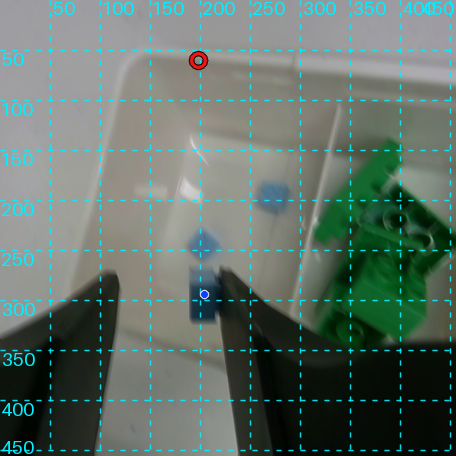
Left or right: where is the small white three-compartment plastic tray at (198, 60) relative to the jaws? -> right
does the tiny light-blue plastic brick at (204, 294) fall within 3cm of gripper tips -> yes
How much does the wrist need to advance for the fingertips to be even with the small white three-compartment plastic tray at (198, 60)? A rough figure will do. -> 10cm
